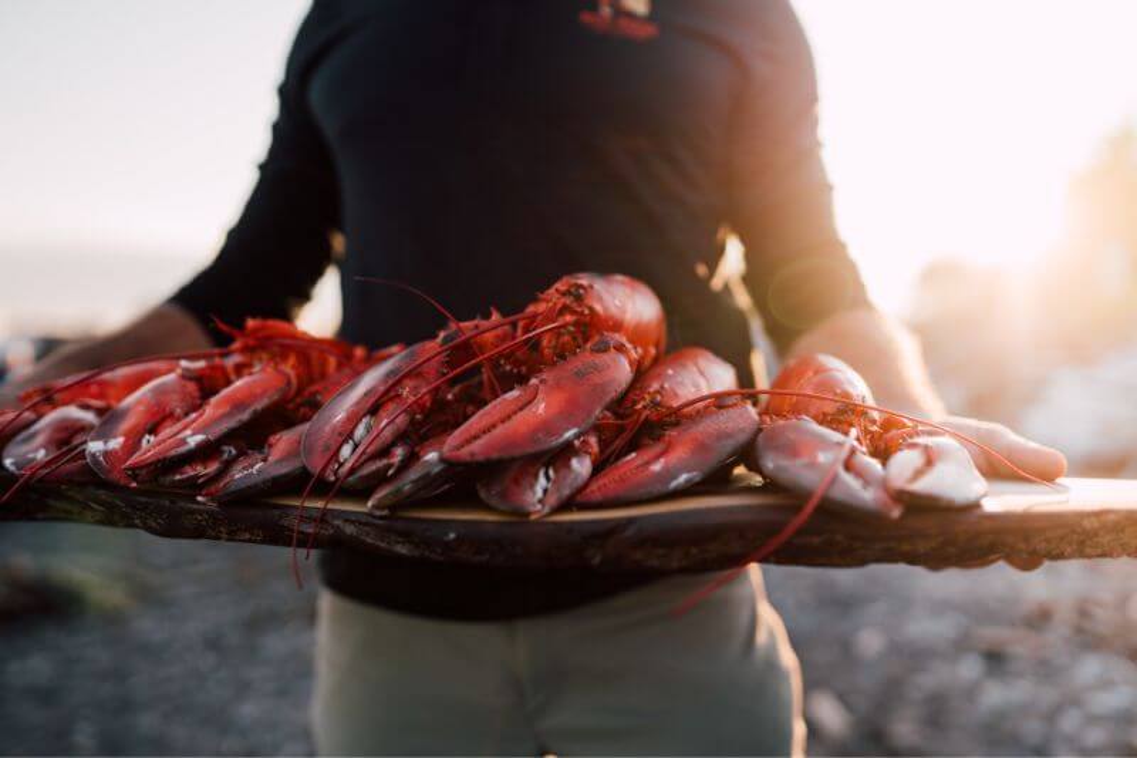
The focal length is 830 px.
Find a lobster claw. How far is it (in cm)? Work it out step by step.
Location: (546, 407)
Endpoints: (449, 461), (630, 359)
Size in pixels = √((630 - 449)² + (461 - 359)²) = 208 px
True size ≈ 11.6 cm
Distance from the camera = focal length × true size / size in pixels = 830 × 11.6 / 208 = 46.3 cm
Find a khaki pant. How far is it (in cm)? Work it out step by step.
Location: (564, 677)
Endpoints: (317, 681), (799, 677)
Size in pixels = √((799 - 317)² + (681 - 677)²) = 482 px
True size ≈ 39.2 cm
Distance from the camera = focal length × true size / size in pixels = 830 × 39.2 / 482 = 67.5 cm
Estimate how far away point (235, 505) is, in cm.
50.7
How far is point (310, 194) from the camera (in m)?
0.845
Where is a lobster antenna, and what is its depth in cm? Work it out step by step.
Location: (863, 407)
Endpoints: (678, 404), (1056, 487)
Size in pixels = √((1056 - 678)² + (487 - 404)²) = 387 px
True size ≈ 24.2 cm
Distance from the camera = focal length × true size / size in pixels = 830 × 24.2 / 387 = 51.9 cm
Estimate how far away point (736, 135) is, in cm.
74.7
